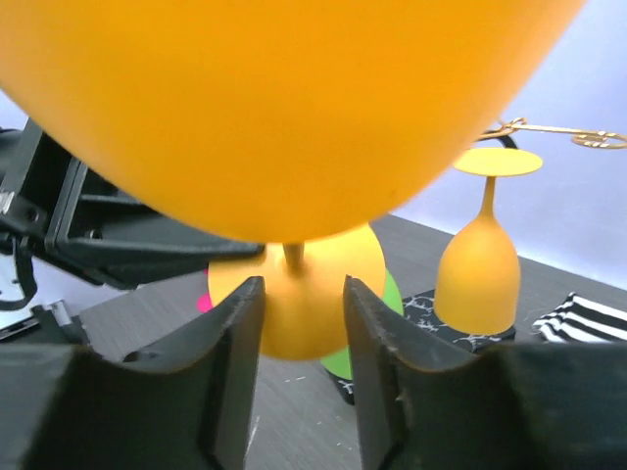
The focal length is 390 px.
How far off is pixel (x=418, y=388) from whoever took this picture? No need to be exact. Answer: ~5 centimetres.
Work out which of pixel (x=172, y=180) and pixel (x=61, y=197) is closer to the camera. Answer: Pixel (x=172, y=180).
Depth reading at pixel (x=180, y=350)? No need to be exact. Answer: ~8 centimetres.
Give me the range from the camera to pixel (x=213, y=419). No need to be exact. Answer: ~7 centimetres.
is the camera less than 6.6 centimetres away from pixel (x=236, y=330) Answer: No.
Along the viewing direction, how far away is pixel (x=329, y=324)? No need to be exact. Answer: ~15 centimetres.
